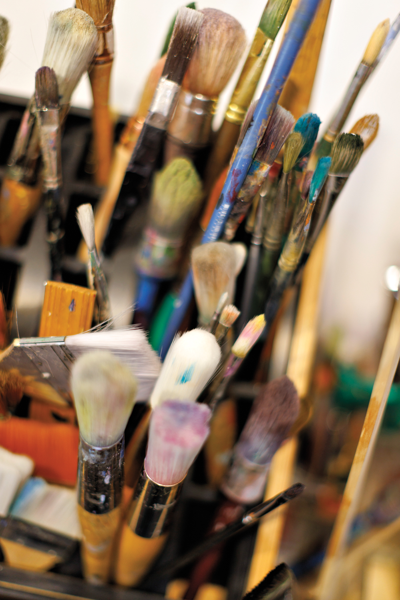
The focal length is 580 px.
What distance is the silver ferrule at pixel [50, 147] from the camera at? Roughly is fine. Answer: ~16 inches
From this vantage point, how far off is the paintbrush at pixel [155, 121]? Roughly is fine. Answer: ~16 inches
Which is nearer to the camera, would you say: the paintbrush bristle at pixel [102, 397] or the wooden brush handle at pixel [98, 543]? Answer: the paintbrush bristle
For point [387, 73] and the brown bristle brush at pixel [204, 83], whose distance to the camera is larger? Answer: point [387, 73]
